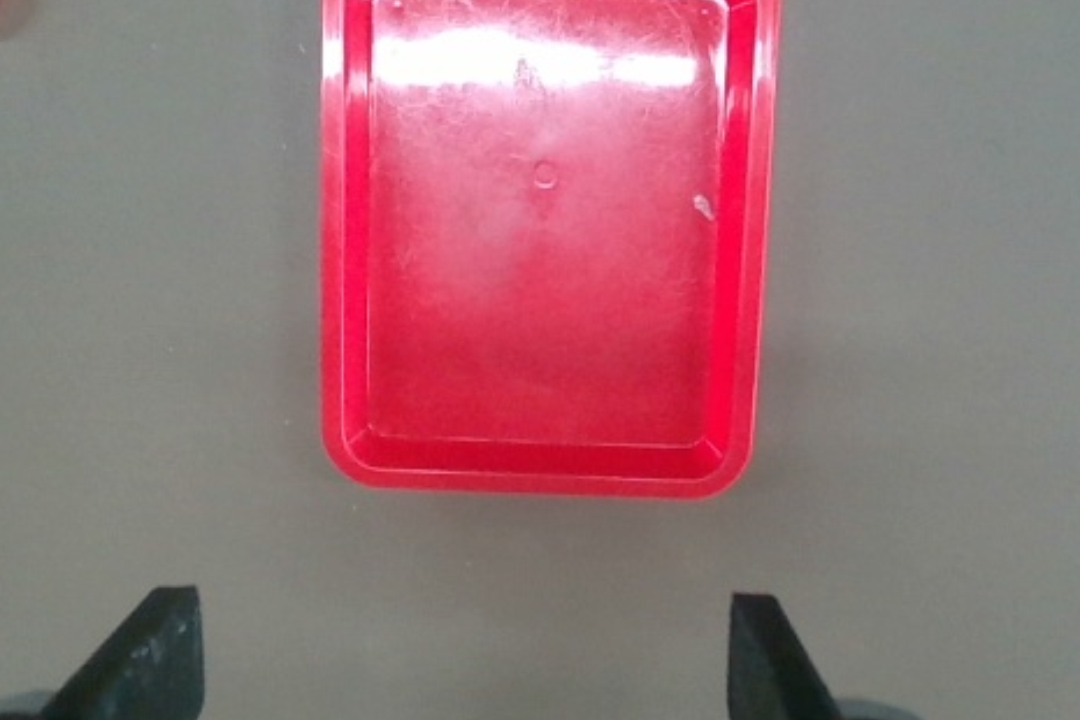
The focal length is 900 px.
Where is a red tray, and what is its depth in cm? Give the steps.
Location: (546, 103)
Edges: (323, 208), (764, 219)
Size in pixels = sqrt((764 - 323)^2 + (219 - 208)^2) = 441 px
Actual size: about 26.1 cm
Depth = focal length * actual size / size in pixels = 900 * 26.1 / 441 = 53.3 cm
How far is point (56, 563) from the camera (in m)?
0.599
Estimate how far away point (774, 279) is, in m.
0.563
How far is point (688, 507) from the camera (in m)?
0.583
